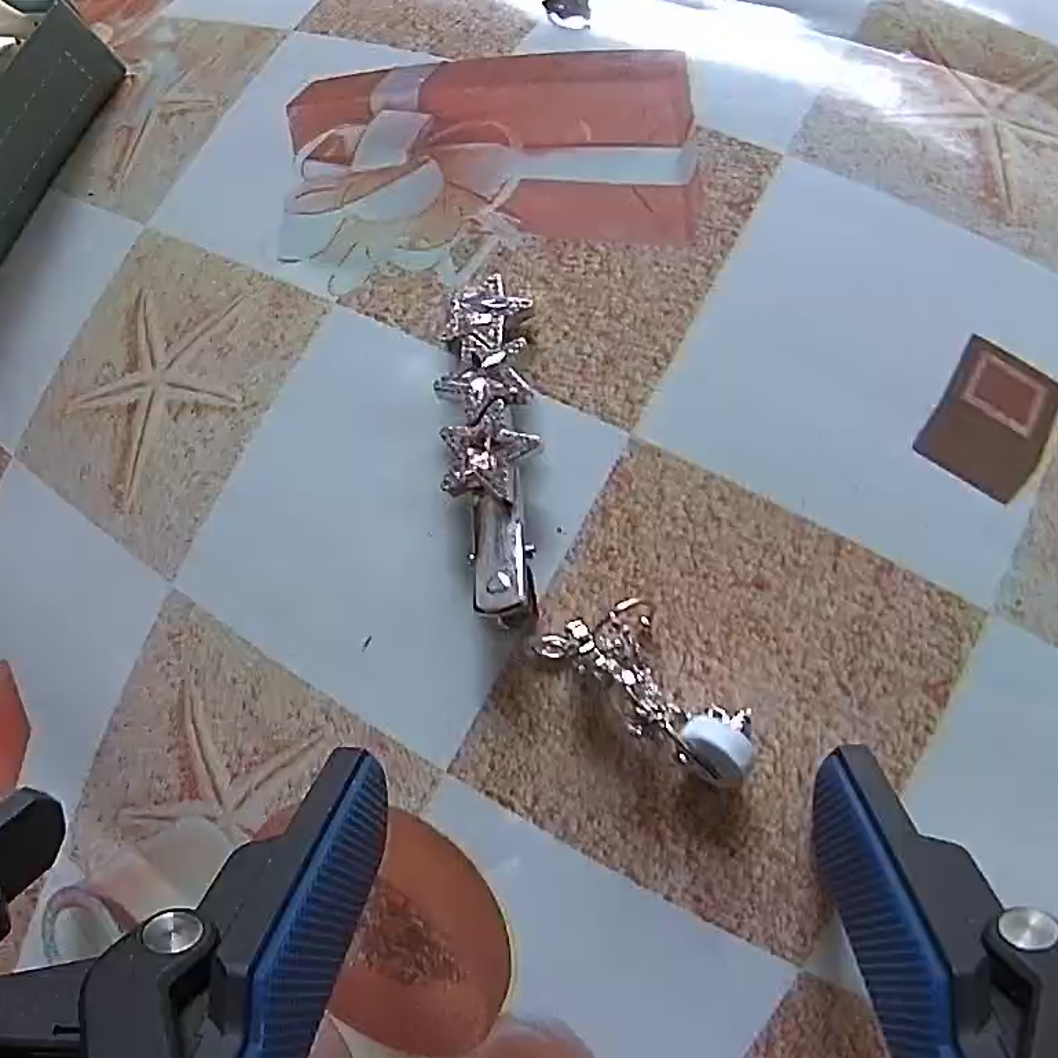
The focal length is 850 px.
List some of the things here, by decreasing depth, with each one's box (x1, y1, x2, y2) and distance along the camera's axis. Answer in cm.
- silver star hair clip: [433, 272, 542, 627], 13.9 cm
- silver star hair clip: [532, 598, 757, 788], 11.8 cm

